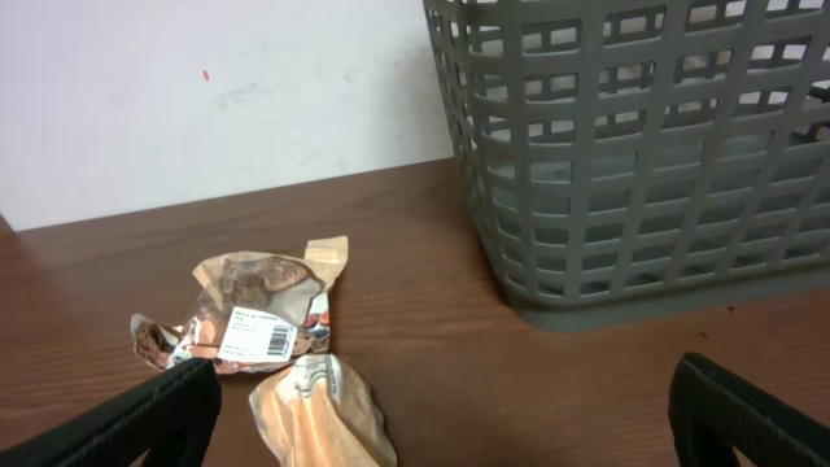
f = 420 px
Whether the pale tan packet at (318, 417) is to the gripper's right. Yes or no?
no
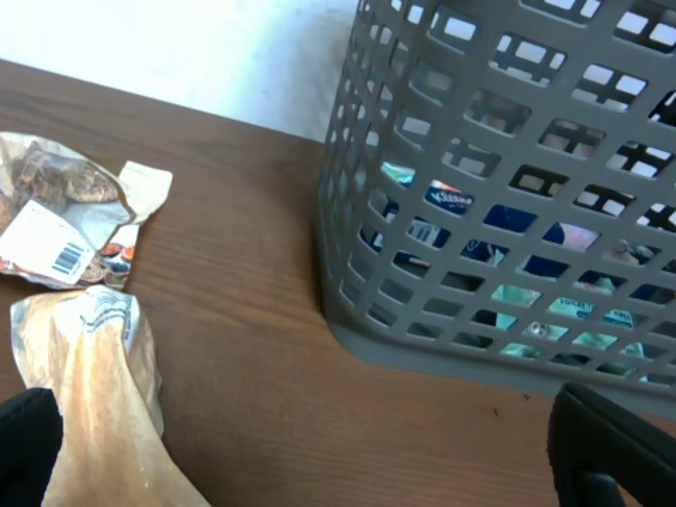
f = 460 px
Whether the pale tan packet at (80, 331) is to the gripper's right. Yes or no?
no
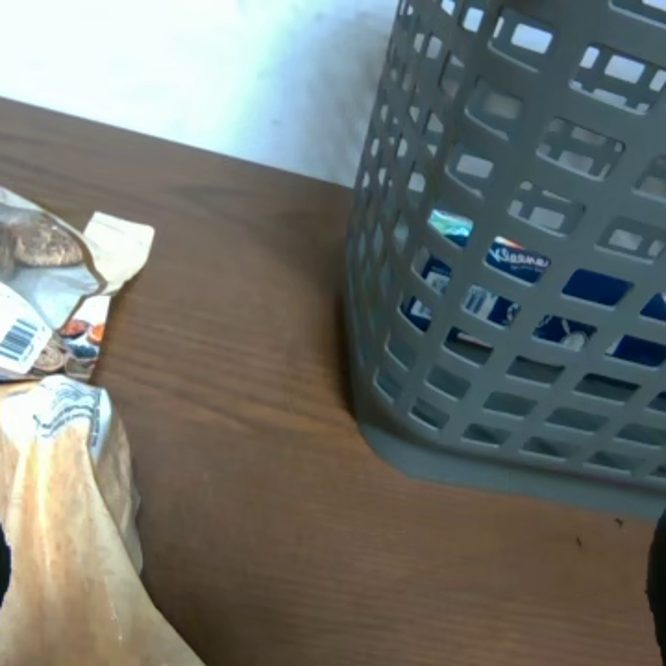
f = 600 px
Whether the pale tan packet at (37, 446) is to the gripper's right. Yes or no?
no
